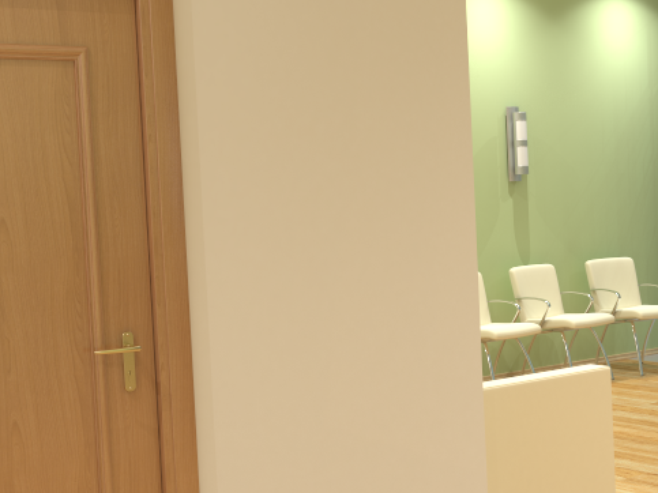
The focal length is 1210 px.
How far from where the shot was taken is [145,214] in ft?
10.5

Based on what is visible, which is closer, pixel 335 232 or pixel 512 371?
pixel 335 232

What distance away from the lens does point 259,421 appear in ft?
11.1

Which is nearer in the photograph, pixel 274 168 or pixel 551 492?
pixel 274 168

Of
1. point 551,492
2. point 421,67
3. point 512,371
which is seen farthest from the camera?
point 512,371

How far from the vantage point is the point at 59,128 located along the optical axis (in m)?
3.05

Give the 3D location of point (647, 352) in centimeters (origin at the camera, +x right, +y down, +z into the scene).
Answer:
(274, 91, 1032)

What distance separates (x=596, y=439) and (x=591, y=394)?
7.1 inches

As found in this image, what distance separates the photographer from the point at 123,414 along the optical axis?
315 centimetres

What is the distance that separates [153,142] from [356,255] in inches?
28.7

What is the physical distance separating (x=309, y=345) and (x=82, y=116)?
92cm

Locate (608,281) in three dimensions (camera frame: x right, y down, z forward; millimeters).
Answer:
(2256, 281, 9706)

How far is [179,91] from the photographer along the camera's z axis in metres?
3.23

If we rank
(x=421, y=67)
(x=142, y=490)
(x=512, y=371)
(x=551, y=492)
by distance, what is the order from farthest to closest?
(x=512, y=371), (x=551, y=492), (x=421, y=67), (x=142, y=490)

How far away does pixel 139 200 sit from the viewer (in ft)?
10.4

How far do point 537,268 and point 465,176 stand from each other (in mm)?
5730

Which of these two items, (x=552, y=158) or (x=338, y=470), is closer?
(x=338, y=470)

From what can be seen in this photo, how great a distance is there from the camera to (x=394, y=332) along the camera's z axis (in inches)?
143

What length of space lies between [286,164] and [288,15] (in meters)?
0.42

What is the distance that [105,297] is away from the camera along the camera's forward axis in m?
3.12

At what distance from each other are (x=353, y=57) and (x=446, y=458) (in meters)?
1.27

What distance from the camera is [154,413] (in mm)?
3201

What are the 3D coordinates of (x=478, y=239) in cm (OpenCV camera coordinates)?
(115, -6, 924)
